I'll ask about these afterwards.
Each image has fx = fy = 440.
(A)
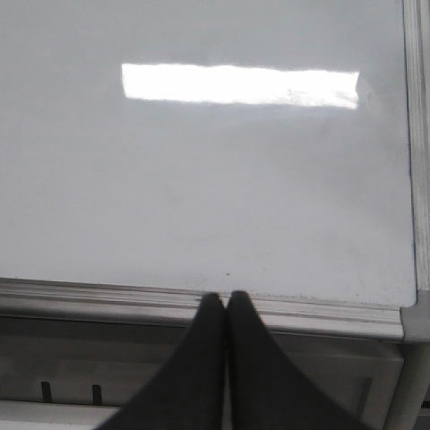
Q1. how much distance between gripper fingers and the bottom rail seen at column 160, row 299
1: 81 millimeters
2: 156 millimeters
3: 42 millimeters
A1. 2

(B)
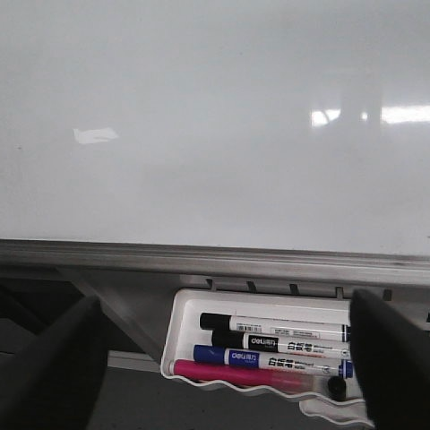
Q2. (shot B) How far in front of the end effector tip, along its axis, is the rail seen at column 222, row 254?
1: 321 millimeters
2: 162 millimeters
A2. 2

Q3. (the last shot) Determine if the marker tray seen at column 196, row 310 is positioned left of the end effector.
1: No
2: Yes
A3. 2

